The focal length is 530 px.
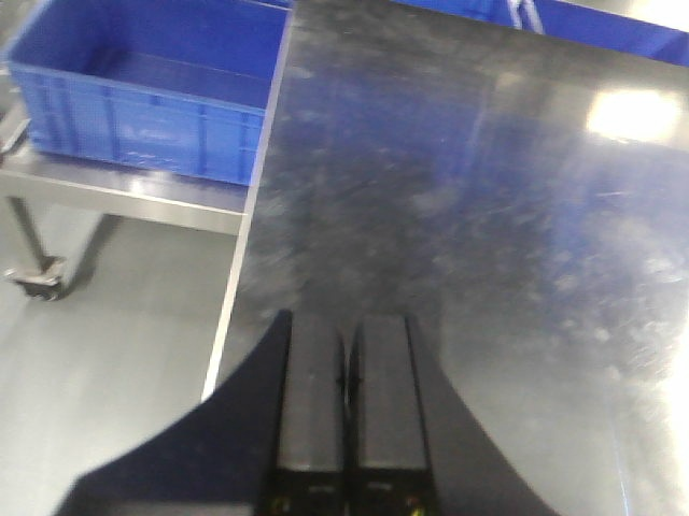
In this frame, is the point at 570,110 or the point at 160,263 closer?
the point at 570,110

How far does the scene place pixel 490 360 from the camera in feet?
0.85

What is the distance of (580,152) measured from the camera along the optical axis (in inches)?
14.89

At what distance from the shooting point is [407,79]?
400 mm

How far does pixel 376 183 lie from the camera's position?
33.8 cm

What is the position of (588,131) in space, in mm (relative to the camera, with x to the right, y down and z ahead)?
(191, -77, 398)

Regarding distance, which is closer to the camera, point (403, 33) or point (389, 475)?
point (389, 475)

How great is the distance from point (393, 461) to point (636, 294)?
307 mm

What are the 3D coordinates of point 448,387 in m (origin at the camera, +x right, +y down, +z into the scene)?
(0.020, 0.026, 0.091)

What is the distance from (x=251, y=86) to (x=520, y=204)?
81.6cm

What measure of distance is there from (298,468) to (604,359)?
9.47 inches

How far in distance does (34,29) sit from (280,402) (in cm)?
88.7

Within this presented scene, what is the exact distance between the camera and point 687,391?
26.7 centimetres

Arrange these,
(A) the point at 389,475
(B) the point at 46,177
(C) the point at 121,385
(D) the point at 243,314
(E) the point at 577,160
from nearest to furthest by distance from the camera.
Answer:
(A) the point at 389,475, (D) the point at 243,314, (E) the point at 577,160, (B) the point at 46,177, (C) the point at 121,385

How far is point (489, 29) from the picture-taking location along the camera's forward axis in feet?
1.51

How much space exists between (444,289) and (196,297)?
3.165 ft

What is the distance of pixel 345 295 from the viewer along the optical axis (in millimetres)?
282

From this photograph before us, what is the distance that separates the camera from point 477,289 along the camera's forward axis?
303 mm

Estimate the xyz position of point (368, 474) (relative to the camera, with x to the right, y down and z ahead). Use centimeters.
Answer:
(0.5, 3.4, 7.6)

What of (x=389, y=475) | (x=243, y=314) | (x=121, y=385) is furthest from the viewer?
(x=121, y=385)

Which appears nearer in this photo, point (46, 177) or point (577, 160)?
point (577, 160)

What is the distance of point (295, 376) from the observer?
9.2cm

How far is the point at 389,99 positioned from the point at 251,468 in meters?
0.34
